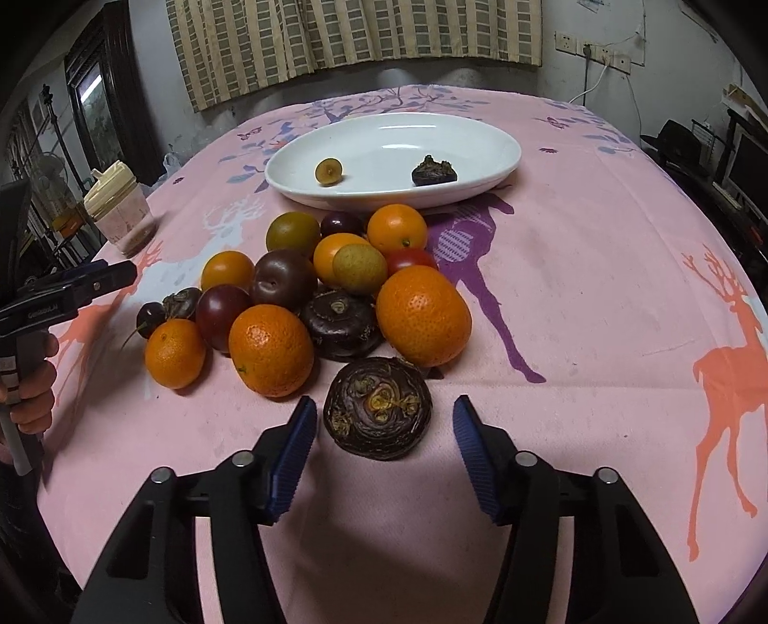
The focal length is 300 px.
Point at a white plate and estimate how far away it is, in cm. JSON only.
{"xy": [377, 150], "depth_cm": 30.4}
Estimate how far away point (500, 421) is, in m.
0.117
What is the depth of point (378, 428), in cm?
10.5
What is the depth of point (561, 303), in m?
0.151
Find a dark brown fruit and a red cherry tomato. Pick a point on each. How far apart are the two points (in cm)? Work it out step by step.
Dark brown fruit: pixel (377, 412), depth ≈ 10.8 cm
Red cherry tomato: pixel (401, 258), depth ≈ 15.3 cm
Gap across the image ≈ 6.9 cm
Depth gap = 15.3 - 10.8 = 4.5 cm
Straight-line distance = √(gap across the image² + depth gap²) = √(6.9² + 4.5²) = 8.2 cm
